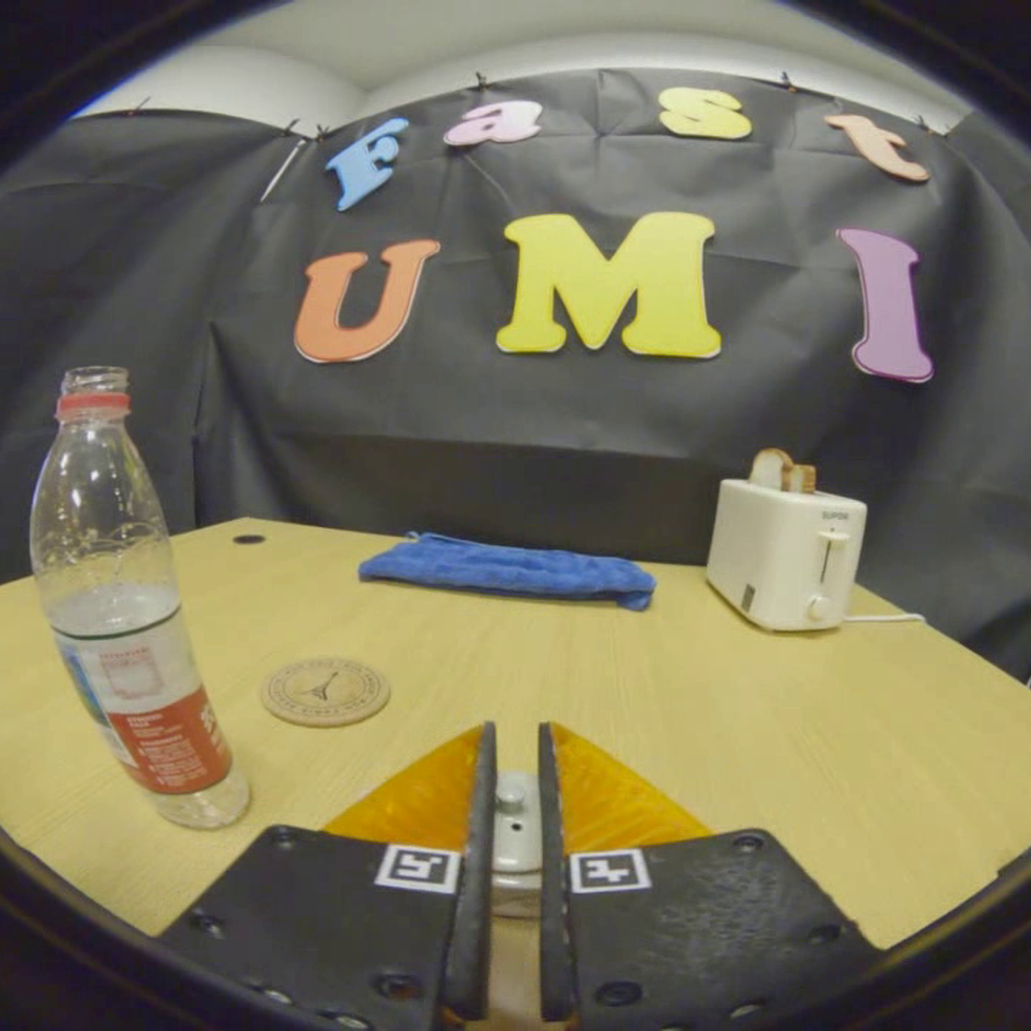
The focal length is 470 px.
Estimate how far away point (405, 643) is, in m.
0.388
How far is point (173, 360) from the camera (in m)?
0.903
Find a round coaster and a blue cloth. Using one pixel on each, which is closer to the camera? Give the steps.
Round coaster: pixel (324, 692), depth: about 28.7 cm
Blue cloth: pixel (438, 560), depth: about 58.0 cm
Comparison: 28.7 < 58.0
Answer: round coaster
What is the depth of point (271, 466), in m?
0.961
